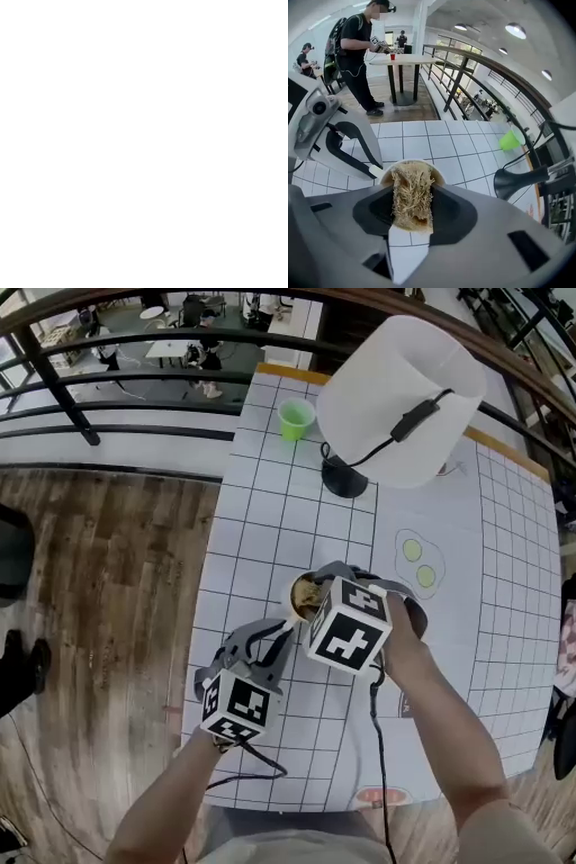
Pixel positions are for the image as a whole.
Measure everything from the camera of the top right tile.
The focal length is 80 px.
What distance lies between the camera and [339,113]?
0.074 m

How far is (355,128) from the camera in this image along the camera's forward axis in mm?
94

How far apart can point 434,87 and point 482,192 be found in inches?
84.48

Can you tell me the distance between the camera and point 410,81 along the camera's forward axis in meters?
1.979

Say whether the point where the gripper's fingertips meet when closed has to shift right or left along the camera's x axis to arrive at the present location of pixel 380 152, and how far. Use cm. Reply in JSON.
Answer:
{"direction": "left", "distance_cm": 5.1}

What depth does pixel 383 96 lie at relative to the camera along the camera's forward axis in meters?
1.469

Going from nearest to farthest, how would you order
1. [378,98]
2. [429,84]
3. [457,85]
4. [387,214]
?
[387,214] → [457,85] → [378,98] → [429,84]

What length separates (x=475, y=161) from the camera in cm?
23.3

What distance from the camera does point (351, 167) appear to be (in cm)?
8.1

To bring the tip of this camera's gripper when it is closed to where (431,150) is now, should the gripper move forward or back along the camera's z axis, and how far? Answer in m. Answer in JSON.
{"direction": "forward", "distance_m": 0.115}

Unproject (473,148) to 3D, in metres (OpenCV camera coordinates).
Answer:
(0.127, 0.015, 0.253)

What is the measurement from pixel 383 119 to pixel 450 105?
1110 millimetres

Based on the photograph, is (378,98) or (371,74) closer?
(378,98)

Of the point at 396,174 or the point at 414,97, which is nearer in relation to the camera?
the point at 396,174

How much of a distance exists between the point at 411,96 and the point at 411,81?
88.1 centimetres

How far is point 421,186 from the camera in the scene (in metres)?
0.080

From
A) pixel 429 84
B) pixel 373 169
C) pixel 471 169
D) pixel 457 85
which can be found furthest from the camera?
pixel 429 84

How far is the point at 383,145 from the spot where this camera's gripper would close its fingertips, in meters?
0.142

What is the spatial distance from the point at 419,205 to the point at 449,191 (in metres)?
0.035

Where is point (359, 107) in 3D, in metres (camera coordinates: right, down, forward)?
(-1.362, -0.702, 1.180)

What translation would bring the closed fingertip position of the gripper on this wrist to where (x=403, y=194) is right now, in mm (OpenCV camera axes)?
(-1, 1, -32)

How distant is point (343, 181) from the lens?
127 millimetres

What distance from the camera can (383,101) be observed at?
4.566 feet

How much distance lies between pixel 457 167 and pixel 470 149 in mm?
72

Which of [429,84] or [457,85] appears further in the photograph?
[429,84]

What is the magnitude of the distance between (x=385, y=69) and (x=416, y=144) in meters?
3.243

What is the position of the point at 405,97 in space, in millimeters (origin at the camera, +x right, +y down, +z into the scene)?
(-513, -941, 1521)
